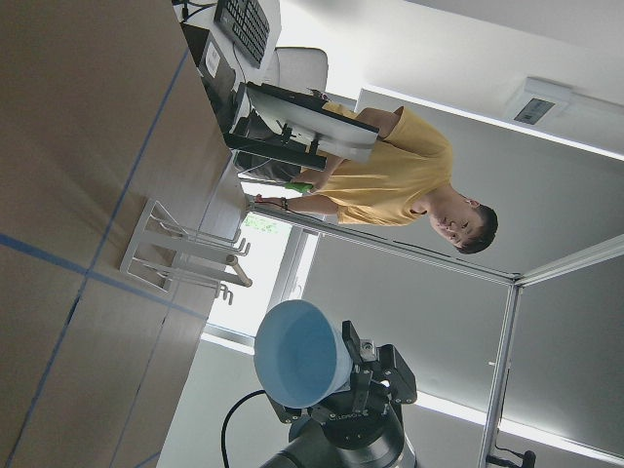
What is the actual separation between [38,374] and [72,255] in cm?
16.3

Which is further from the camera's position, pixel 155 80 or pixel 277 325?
pixel 155 80

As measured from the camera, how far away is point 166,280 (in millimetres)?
958

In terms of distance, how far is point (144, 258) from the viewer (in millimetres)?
820

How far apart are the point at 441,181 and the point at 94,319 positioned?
1259 millimetres

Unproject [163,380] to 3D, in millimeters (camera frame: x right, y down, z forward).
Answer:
(-374, 362, 1137)

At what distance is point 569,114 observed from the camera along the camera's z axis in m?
2.525

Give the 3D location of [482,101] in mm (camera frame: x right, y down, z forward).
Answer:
(1009, -802, 2698)

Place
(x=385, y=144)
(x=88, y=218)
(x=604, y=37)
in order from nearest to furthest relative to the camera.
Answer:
(x=88, y=218)
(x=385, y=144)
(x=604, y=37)

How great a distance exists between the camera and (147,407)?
107.5cm

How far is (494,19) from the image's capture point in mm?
2068

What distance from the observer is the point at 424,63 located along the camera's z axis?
2.514m

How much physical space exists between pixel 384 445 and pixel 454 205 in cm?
123.8

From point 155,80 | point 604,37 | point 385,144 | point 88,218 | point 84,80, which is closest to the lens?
point 84,80

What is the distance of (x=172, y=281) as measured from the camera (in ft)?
3.236

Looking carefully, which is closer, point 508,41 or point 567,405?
point 508,41

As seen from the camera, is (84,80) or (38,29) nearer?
(38,29)

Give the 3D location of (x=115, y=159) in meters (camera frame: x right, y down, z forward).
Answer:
(-0.274, -0.107, 0.630)

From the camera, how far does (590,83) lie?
2.262 metres

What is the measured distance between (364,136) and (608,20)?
5.669ft

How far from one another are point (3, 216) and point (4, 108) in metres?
0.109

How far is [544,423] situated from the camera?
98.31 inches

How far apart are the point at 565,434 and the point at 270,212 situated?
2.169m
